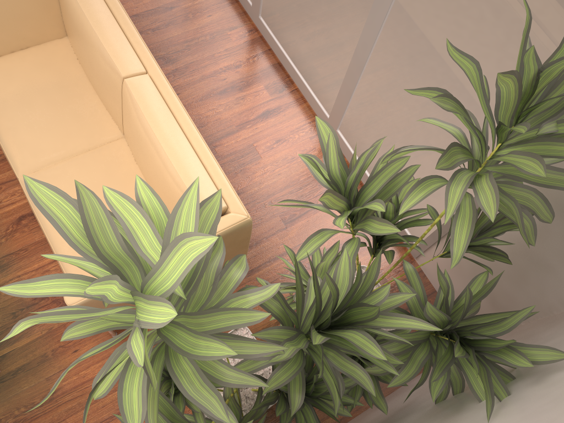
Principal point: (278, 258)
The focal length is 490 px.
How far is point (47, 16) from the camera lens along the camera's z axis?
269 centimetres

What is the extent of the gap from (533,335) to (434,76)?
1226 mm

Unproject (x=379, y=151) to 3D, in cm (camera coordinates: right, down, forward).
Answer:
(60, -63, 288)

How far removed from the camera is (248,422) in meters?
1.29

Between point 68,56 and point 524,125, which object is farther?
point 68,56

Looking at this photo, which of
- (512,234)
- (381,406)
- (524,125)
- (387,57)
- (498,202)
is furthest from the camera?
(387,57)

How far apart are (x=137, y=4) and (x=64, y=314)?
3.22 metres

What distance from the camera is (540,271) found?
2.21m

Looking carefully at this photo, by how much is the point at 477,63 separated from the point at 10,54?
2.56m

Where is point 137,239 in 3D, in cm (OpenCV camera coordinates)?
(-31, -4, 106)

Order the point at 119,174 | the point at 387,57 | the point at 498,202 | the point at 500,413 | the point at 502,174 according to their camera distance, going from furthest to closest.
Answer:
1. the point at 119,174
2. the point at 387,57
3. the point at 502,174
4. the point at 500,413
5. the point at 498,202

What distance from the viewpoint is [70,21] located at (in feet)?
8.30

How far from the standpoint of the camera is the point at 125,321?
123 cm

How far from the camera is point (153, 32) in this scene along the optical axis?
3.40m

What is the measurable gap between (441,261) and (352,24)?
1406mm

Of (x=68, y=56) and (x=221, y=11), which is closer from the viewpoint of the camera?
(x=68, y=56)

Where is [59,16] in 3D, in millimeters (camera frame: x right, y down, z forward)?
(-1227, -1359, 2730)

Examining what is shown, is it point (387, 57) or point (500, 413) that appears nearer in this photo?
point (500, 413)

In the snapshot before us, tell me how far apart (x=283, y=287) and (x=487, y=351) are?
3.10ft

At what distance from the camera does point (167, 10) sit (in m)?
3.47

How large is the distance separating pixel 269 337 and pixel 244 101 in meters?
2.18

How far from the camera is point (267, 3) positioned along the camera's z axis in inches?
127

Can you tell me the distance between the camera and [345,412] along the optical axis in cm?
202
